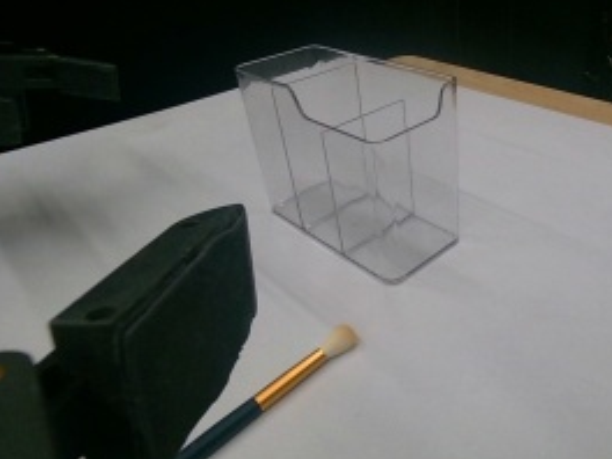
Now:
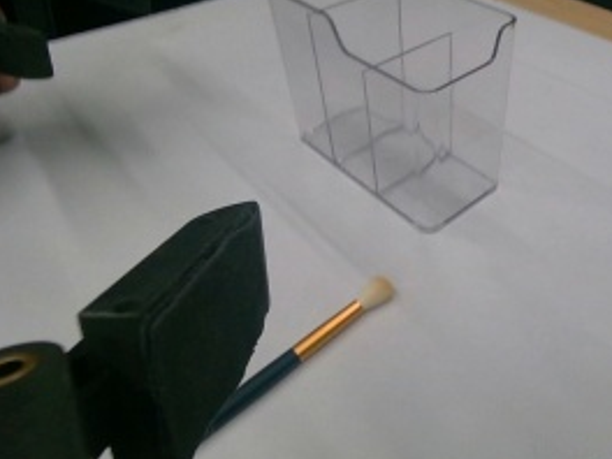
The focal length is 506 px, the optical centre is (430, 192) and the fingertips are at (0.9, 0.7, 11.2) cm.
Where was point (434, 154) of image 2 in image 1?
[395, 215]
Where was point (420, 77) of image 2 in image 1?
[374, 133]
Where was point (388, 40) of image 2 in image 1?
[348, 110]
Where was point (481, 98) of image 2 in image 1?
[432, 152]
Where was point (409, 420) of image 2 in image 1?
out of view
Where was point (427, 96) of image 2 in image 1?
[380, 146]
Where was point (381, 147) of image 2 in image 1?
[347, 213]
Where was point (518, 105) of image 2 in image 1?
[477, 171]
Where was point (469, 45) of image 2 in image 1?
[418, 105]
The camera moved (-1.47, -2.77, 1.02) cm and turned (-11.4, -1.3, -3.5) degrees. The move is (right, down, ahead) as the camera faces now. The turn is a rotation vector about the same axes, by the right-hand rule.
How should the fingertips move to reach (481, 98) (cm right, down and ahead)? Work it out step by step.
Match in image 1: (432, 152)
Lens distortion: small
Corrected for the turn = (432, 152) rotated by (11.4, 1.3, 3.5) degrees = (449, 48)
Disparity in y = 48 - 98 = -50 px
Pixels from centre = 48 - 192 = -144 px
Depth = (focal length · move down - pixels from centre · move ahead) / disparity = (506 · (-2.77) - (-144) · 1.02) / (-50) = (-1401.62 - (-146.88)) / (-50) = -1254.74 / (-50) = 25.1 cm
Right of the camera = (x - centre x) · depth / focal length = (481 - 430) · 25.1 / 506 = 2.5 cm
Down from the camera = (y - centre y) · depth / focal length = (98 - 192) · 25.1 / 506 = -4.7 cm
From the fingertips = (right, down, depth) - fingertips = (2.5, -4.7, 25.1) - (0.9, 0.7, 11.2) = (1.6, -5.4, 13.9) cm
Between the fingers? no
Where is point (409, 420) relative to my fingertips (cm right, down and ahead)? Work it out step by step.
Match in image 1: out of view, so can't triangulate
Depth ≈ 19.8 cm
Right of the camera = (x - centre x) · depth / focal length = (409 - 430) · 19.8 / 506 = -0.8 cm
Down from the camera = (y - centre y) · depth / focal length = (420 - 192) · 19.8 / 506 = 8.9 cm
From the fingertips = (right, down, depth) - fingertips = (-0.8, 8.9, 19.8) - (0.9, 0.7, 11.2) = (-1.7, 8.2, 8.6) cm
Between the fingers? no
